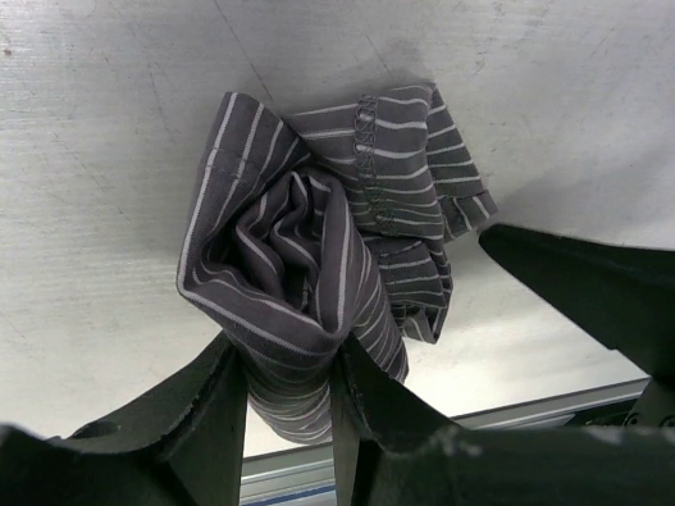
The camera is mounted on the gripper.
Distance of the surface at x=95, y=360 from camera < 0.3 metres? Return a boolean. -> True
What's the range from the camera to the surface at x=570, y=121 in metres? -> 0.154
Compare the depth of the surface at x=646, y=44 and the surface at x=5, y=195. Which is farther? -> surface at x=646, y=44
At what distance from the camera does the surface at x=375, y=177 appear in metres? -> 0.123
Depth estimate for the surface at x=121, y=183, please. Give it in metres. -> 0.123
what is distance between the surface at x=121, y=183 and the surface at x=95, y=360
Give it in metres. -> 0.083
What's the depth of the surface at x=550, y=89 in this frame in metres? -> 0.142
